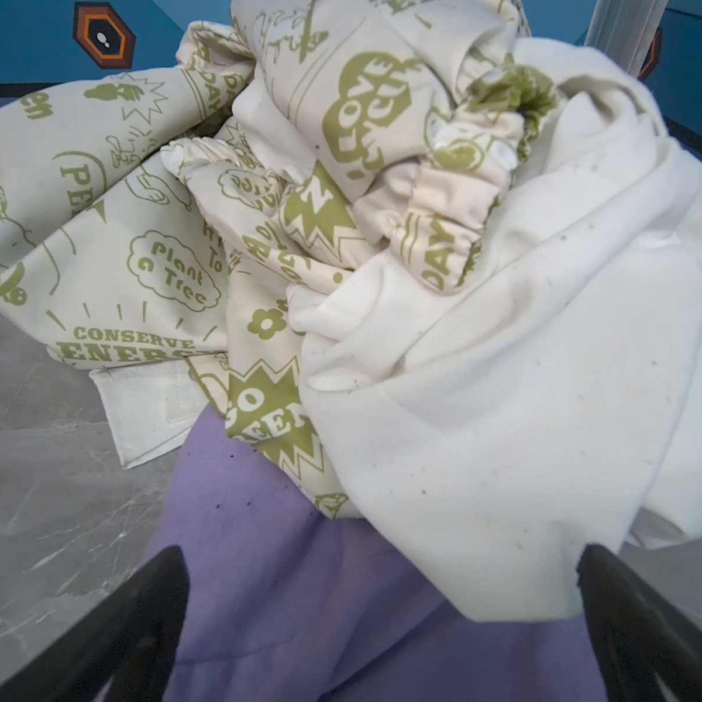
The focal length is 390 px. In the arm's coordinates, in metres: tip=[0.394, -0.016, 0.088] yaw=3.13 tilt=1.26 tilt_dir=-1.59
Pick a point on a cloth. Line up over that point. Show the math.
Cloth: at (316, 618)
Going straight down, the gripper lands at: (376, 628)
Error right in the image: about -0.022 m
Error up in the image: about 0.004 m
Image right, in the arm's axes = (cos(yaw), sin(yaw)) = (cos(3.13), sin(3.13)) = (-1.000, 0.012)
Image up, in the arm's axes = (-sin(yaw), cos(yaw)) = (-0.012, -1.000)
Move = error right * image right + error up * image up = -0.022 * (-1.000, 0.012) + 0.004 * (-0.012, -1.000) = (0.022, -0.004) m
Goal = tip + move = (0.394, -0.016) + (0.022, -0.004) = (0.416, -0.020) m
Distance to move = sqrt(0.022^2 + (-0.004)^2) = 0.022 m
Lined up before moving (within 0.02 m)? 0.022 >= 0.02, so no
